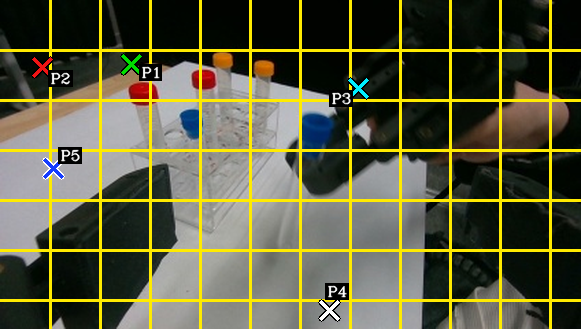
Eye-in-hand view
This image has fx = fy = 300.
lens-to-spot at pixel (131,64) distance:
142.5 centimeters
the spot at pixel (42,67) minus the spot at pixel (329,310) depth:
173.0 centimeters
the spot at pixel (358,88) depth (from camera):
18.7 centimeters
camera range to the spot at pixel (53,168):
33.7 centimeters
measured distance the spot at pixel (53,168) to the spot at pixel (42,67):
223.4 centimeters
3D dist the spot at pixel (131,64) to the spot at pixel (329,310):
154.9 centimeters
